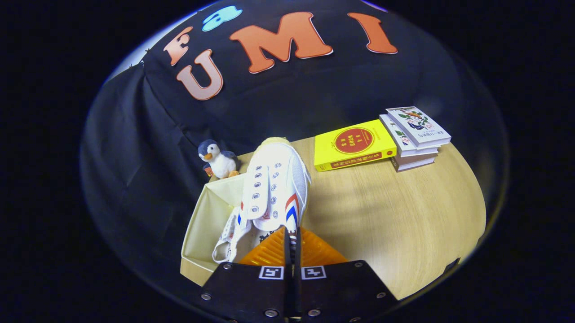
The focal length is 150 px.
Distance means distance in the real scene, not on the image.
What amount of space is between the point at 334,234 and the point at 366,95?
0.599 m

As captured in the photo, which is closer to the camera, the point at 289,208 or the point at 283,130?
the point at 289,208

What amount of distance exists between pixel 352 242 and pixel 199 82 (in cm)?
98.0

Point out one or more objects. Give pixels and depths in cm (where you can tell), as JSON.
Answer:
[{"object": "yellow book", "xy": [352, 146], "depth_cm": 43.0}, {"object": "white canvas shoe", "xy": [276, 184]}, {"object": "wooden table", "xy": [395, 215], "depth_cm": 27.5}, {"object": "open storage box", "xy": [202, 220], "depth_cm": 32.1}, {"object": "small penguin plush", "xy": [218, 159], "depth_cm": 57.6}]

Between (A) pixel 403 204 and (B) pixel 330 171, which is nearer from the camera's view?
(A) pixel 403 204

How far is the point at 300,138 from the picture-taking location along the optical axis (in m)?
0.734

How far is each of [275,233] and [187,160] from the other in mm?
1018

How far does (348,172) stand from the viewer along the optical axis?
0.432 m

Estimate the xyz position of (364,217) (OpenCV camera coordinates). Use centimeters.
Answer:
(17.3, 14.1, 31.1)

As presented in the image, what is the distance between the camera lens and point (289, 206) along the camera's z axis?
140 mm

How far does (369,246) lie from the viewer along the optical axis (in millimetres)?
249

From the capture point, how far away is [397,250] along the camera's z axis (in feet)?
0.675

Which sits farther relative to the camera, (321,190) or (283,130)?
(283,130)

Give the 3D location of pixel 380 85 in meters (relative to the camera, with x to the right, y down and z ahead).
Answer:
(0.360, -0.387, 0.439)

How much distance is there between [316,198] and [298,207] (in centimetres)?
28.0

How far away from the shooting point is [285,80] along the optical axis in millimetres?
513

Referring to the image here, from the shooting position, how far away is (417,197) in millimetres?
274

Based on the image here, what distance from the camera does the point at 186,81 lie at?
51.5 cm
